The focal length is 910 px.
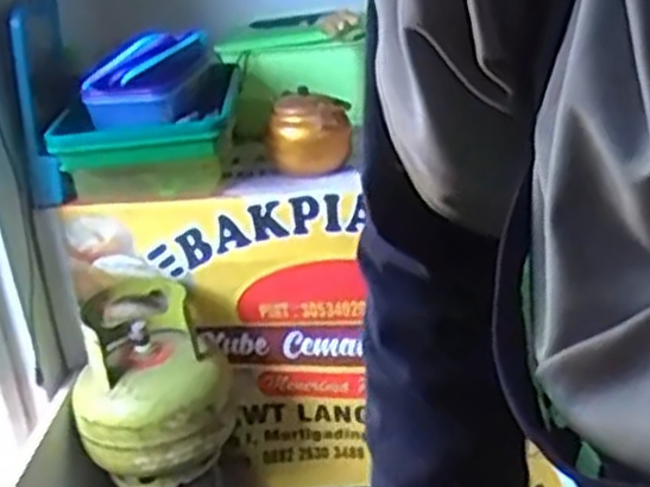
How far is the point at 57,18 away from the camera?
1.412 meters

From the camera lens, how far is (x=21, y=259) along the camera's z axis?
1362 mm

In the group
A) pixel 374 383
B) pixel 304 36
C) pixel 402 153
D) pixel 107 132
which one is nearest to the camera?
pixel 402 153

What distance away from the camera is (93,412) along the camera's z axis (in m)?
1.314

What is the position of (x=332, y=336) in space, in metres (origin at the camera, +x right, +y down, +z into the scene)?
(0.012, 0.153, 1.494)

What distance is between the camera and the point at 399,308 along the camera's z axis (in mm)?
380

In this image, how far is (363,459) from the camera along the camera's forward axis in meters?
1.550

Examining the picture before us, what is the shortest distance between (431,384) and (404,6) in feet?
0.526

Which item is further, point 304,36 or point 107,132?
point 304,36

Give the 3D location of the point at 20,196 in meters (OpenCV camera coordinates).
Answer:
(-0.444, -0.068, 1.338)

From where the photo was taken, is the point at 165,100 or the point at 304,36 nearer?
the point at 165,100

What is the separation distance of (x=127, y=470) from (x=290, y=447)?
1.072 feet

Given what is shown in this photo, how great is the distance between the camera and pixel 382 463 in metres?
0.385

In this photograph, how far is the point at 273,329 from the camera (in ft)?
4.875

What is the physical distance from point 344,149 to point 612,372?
123.3 centimetres

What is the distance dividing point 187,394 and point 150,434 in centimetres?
7.7

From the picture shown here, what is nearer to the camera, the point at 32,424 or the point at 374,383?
the point at 374,383

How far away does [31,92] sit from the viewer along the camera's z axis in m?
1.322

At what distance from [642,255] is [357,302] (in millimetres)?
1223

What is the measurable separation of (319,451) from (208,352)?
0.312 meters

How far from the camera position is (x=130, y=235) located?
1.403 m

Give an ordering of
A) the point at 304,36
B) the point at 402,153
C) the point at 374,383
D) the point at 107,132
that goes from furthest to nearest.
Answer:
1. the point at 304,36
2. the point at 107,132
3. the point at 374,383
4. the point at 402,153

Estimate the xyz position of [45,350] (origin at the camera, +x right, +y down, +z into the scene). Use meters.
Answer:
(-0.432, 0.166, 1.418)
